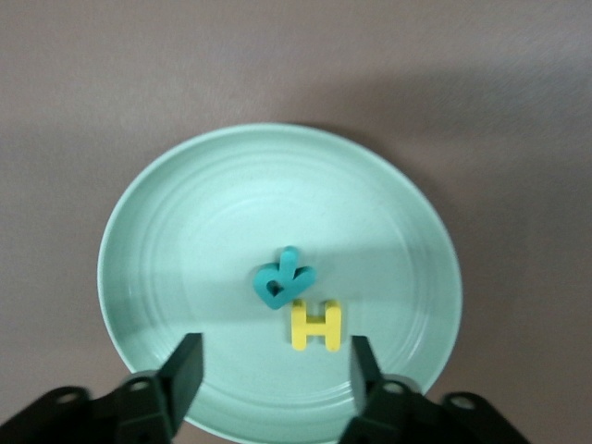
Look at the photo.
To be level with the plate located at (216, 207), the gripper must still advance 4.3 cm.
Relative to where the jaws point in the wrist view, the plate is 6.9 cm up.
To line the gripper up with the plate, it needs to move 3.6 cm left.
